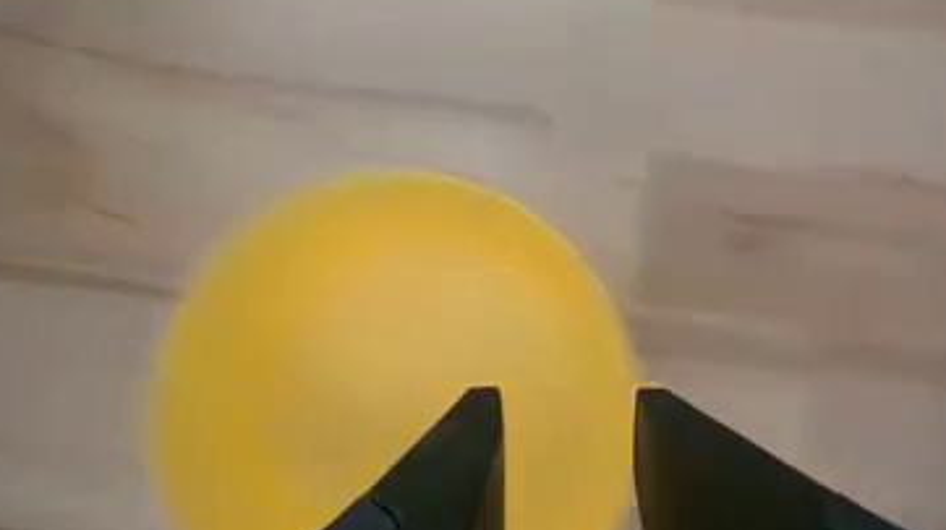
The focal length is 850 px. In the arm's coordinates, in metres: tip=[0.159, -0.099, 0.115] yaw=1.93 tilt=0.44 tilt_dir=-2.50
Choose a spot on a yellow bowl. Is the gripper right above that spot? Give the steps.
Yellow bowl: pixel (393, 293)
Where the gripper would land: (587, 365)
Gap right in the picture ≈ -0.057 m
Gap up in the picture ≈ 0.020 m
Picture right, in the arm's axes = (cos(yaw), sin(yaw)) = (cos(1.93), sin(1.93)) = (-0.352, 0.936)
Picture up, in the arm's axes = (-sin(yaw), cos(yaw)) = (-0.936, -0.352)
Move = gap right · picture right + gap up · picture up = -0.057 · (-0.352, 0.936) + 0.020 · (-0.936, -0.352) = (0.001, -0.060) m
Goal = tip + move = (0.159, -0.099) + (0.001, -0.060) = (0.160, -0.159) m
Distance to move = √(0.001² + (-0.060)²) = 0.060 m
Lined up (within 0.02 m)? 0.060 ≥ 0.02, so no
